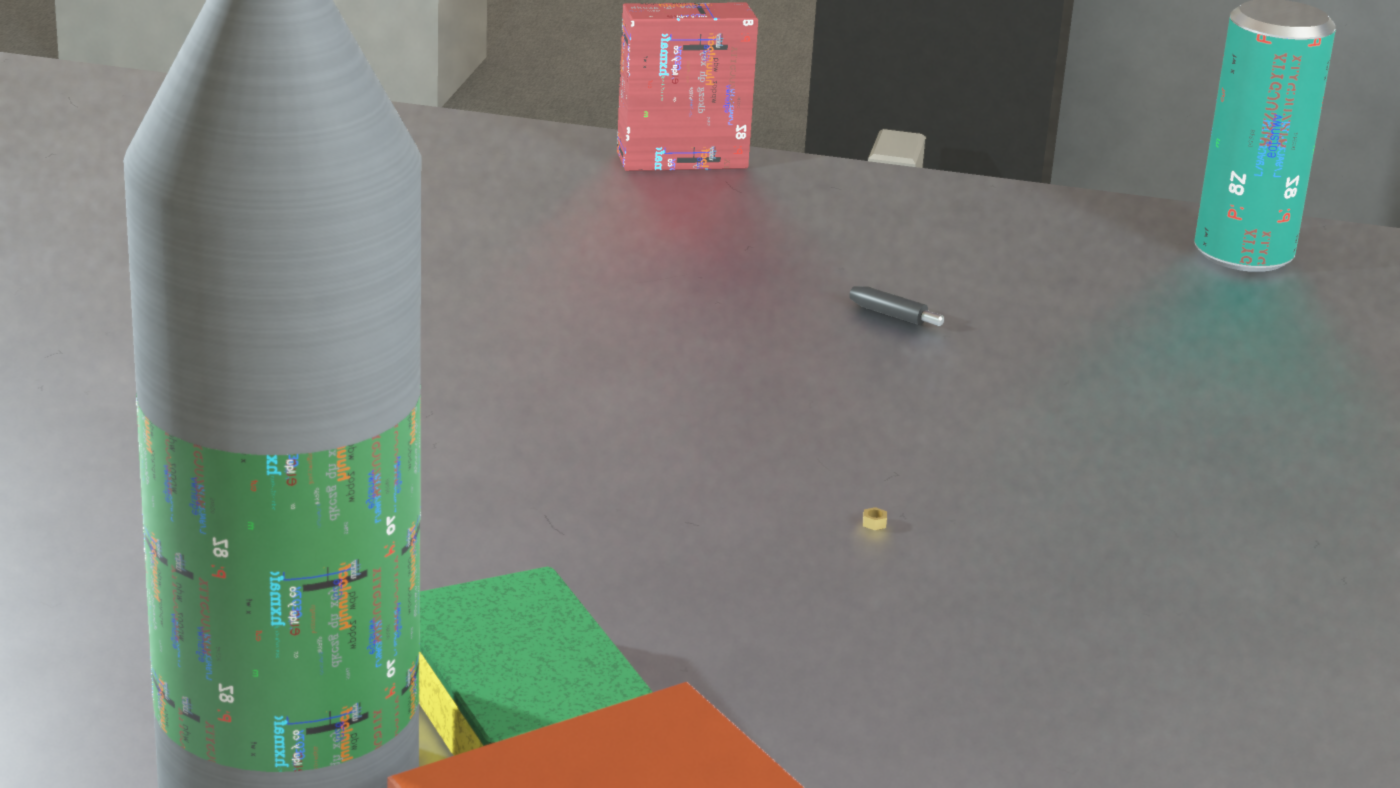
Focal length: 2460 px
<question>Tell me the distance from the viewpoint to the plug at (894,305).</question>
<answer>1208 mm.</answer>
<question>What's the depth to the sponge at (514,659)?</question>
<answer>870 mm.</answer>
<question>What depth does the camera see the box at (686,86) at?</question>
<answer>1351 mm.</answer>
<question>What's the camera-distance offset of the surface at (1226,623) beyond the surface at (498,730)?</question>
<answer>143 mm.</answer>
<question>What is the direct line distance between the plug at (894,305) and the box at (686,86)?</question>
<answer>217 mm.</answer>
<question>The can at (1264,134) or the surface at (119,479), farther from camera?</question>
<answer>The can at (1264,134).</answer>
